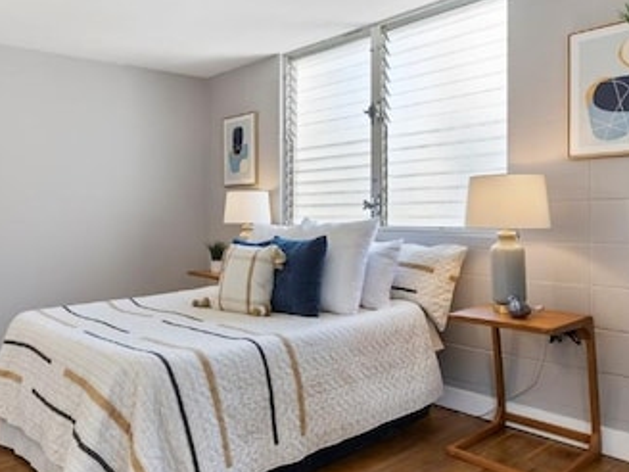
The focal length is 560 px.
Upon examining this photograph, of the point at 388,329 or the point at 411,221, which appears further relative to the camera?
the point at 411,221

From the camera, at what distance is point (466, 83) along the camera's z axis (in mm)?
3235

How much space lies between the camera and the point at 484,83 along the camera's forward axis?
3.16 m

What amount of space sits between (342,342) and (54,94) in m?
2.89

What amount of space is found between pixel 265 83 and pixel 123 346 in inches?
112

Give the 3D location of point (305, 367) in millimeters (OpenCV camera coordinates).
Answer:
(-47, 530, 2316)

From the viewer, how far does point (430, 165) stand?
3.40 m

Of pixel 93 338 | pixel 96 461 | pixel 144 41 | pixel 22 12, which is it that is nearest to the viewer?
pixel 96 461

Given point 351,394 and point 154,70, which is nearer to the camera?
point 351,394

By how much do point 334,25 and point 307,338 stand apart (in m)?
2.19

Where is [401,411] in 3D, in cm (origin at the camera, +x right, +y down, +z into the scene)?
(39, 82, 276)

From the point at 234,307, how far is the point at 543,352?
1.51 meters

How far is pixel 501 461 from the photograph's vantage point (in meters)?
2.62

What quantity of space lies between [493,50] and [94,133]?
9.32 feet

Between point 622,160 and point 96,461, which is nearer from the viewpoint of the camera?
point 96,461

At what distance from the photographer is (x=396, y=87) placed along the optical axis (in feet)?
11.7

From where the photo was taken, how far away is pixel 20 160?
3.73 metres

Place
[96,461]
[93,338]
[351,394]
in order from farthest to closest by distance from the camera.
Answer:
1. [351,394]
2. [93,338]
3. [96,461]

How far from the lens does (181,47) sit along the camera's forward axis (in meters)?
3.91

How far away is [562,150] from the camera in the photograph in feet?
9.25

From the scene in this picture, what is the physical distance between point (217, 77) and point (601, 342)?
350 centimetres

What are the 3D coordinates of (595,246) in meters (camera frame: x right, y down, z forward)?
(1.24, 0.04, 2.73)

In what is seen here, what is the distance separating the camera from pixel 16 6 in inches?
118
